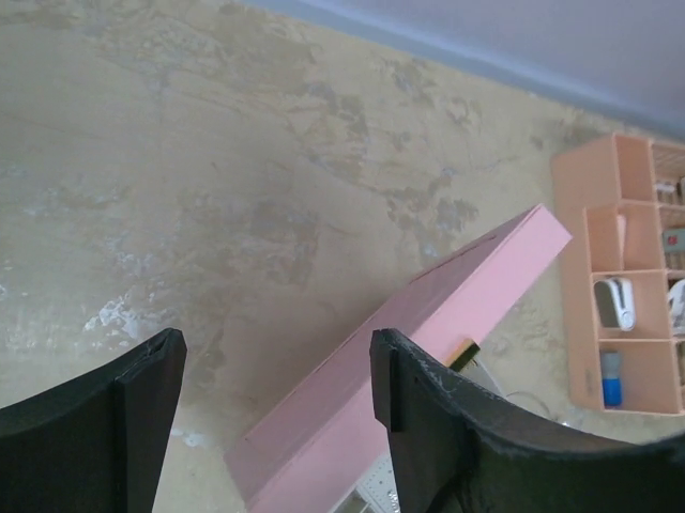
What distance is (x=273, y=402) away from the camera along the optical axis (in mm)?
436

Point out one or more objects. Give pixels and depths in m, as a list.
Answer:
- table [61,160]: 0.386 m

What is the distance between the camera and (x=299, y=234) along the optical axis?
47.1 cm

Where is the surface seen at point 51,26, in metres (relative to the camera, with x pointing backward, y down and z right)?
(-0.399, -0.211, -0.266)

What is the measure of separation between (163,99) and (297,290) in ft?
0.744

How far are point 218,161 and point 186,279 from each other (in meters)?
0.121

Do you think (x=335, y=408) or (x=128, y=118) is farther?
(x=128, y=118)

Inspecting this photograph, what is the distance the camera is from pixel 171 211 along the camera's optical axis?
16.56 inches

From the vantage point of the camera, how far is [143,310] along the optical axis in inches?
15.65

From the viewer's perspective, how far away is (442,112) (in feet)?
1.887

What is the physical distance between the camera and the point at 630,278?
1.923ft

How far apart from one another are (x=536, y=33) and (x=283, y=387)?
0.510 m

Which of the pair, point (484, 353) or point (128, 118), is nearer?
point (128, 118)

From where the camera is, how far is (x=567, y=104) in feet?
2.215

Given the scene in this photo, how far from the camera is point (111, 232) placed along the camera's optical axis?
39.5 centimetres

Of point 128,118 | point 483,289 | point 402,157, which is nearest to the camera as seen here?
point 483,289

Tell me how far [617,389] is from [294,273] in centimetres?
43.2

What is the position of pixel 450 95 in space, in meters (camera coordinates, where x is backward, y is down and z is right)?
(-0.585, -0.201, 0.133)
